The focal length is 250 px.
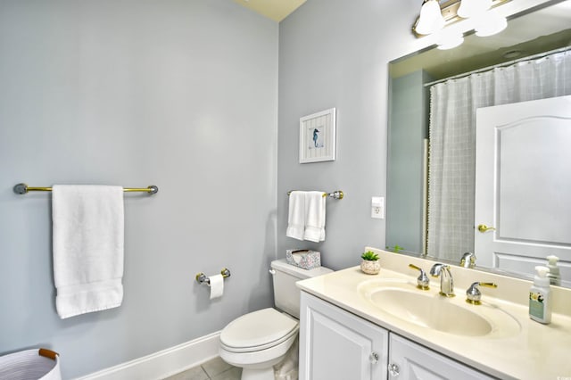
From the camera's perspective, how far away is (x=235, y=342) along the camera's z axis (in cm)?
130

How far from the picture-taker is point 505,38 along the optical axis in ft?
3.33

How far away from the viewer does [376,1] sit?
144 centimetres

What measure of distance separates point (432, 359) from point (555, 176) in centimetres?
78

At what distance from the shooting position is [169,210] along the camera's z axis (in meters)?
1.66

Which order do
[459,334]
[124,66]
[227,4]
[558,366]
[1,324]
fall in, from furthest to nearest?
[227,4], [124,66], [1,324], [459,334], [558,366]

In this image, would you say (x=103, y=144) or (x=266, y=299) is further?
(x=266, y=299)

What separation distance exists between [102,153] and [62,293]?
75 centimetres

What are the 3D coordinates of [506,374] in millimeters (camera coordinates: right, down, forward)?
(502, 419, 569)

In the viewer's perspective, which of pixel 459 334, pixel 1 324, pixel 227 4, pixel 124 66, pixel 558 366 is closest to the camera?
pixel 558 366

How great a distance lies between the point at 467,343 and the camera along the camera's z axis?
68 centimetres

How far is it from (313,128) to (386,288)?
3.79ft

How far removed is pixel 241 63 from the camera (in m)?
1.97

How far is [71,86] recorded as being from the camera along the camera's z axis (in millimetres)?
1349

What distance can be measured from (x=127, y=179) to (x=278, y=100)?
1325 millimetres

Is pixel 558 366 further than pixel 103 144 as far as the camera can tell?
No

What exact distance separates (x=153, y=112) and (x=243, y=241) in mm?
1105

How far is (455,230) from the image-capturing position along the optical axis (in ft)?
3.79

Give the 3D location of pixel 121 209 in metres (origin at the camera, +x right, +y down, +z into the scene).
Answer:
(-0.93, 0.11, 1.42)

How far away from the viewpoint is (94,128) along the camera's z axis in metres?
1.41

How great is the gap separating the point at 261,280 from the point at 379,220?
115cm

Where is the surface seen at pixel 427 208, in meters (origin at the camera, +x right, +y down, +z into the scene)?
(0.71, 0.09, 1.26)

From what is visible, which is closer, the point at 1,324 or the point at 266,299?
the point at 1,324
